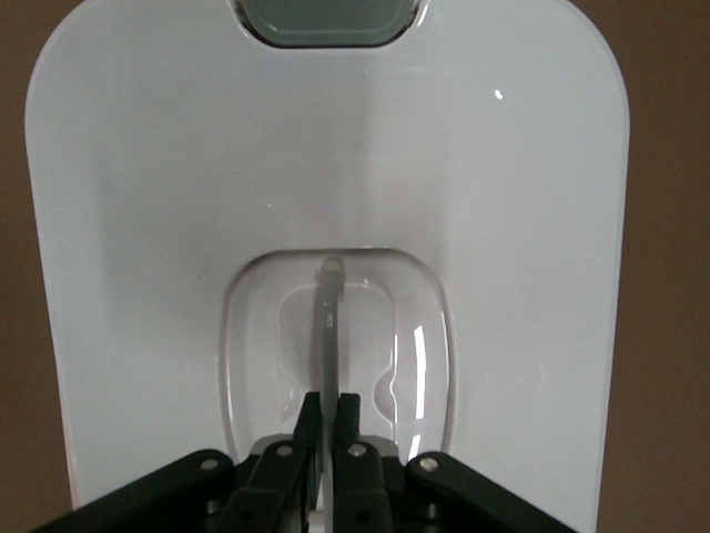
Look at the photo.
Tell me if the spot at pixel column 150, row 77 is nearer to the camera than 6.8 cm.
No.
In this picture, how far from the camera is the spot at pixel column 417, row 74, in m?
0.158 m.
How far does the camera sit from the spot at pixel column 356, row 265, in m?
0.173 m.
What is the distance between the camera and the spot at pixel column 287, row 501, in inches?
3.7 in.
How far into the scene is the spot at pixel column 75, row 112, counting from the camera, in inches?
6.4 in.
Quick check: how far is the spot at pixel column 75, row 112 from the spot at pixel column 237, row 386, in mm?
125 mm.
